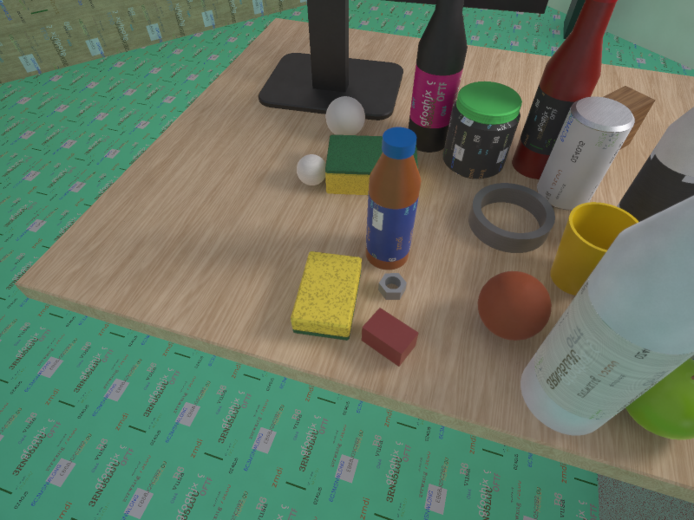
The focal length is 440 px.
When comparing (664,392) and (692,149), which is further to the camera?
(692,149)

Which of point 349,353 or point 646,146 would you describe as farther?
point 646,146

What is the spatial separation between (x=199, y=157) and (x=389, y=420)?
38.87 inches

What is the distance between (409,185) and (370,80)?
0.405m

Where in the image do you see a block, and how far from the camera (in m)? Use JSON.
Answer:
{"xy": [389, 336], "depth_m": 0.416}

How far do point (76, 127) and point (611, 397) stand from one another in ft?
8.562

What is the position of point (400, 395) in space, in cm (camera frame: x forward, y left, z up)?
(40.7, -4.9, -12.5)

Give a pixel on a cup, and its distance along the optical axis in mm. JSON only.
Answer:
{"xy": [581, 253], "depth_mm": 427}

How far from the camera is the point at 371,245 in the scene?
0.481 metres

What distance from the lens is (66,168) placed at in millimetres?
2054

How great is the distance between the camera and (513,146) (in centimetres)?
64.2

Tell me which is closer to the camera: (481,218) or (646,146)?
(481,218)

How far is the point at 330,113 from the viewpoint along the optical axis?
2.041ft

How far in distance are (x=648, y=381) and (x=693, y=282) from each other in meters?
0.098

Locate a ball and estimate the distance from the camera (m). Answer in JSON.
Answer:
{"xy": [311, 170], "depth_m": 0.560}

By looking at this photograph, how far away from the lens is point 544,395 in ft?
1.214

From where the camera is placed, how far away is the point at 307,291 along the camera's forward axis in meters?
0.447

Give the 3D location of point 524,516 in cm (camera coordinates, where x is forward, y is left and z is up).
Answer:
(115.8, -46.3, -67.0)

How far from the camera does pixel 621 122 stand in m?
0.470

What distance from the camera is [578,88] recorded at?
19.52 inches
